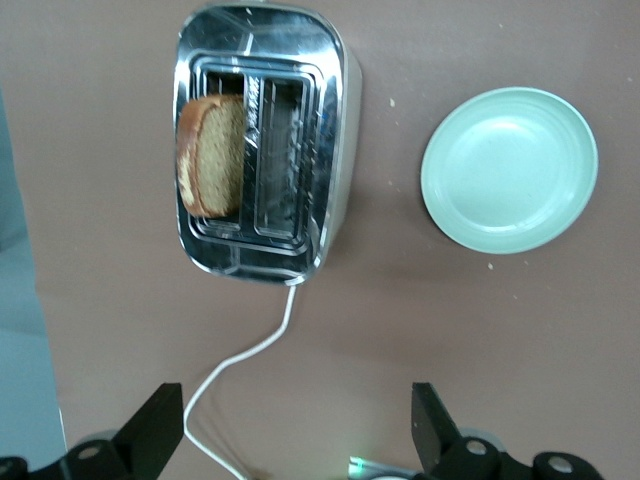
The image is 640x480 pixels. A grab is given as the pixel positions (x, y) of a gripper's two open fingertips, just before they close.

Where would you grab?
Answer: [[165, 174], [243, 142]]

